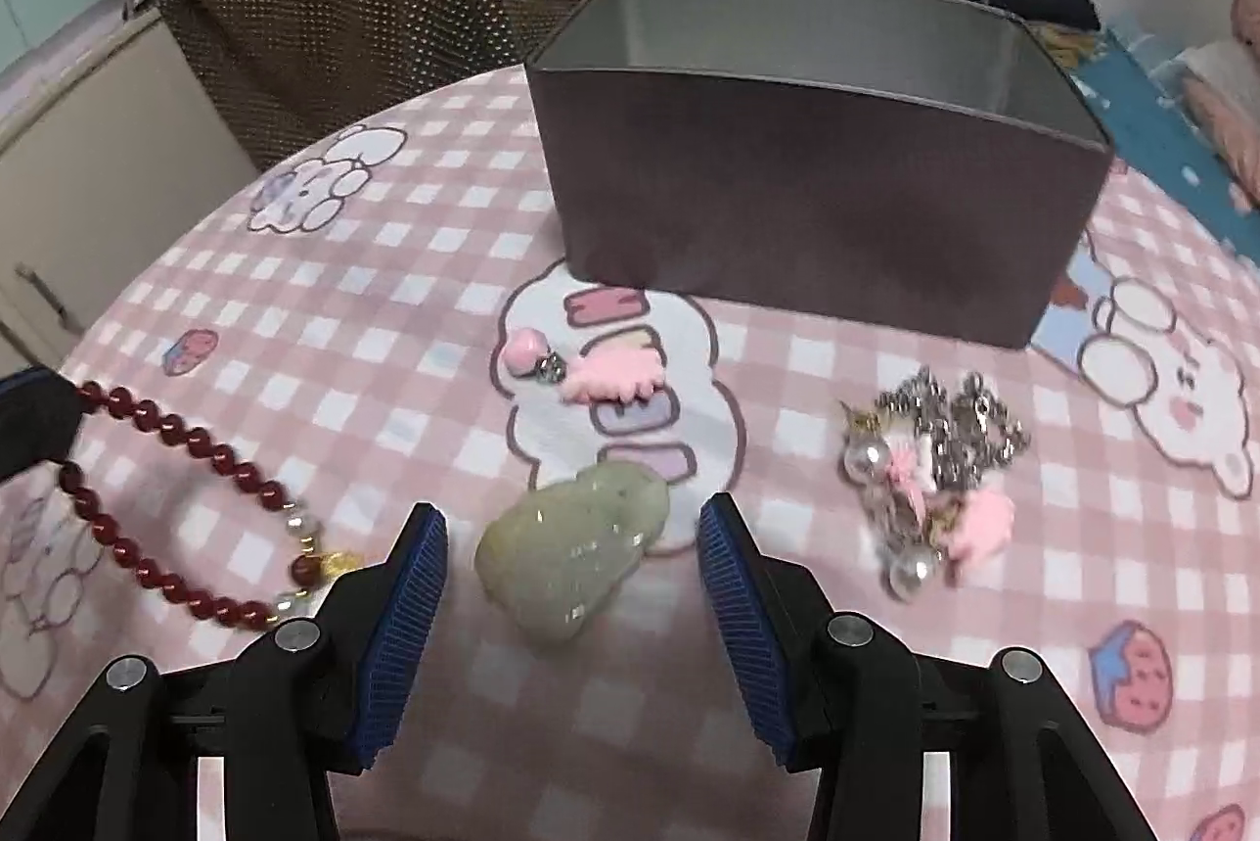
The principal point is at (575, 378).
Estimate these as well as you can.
Where in 3D space is the pale green jade pendant, relative to the camera? Use the camera axes x right, y down, z forward and give the answer in millimetres. (2, 37, 123)
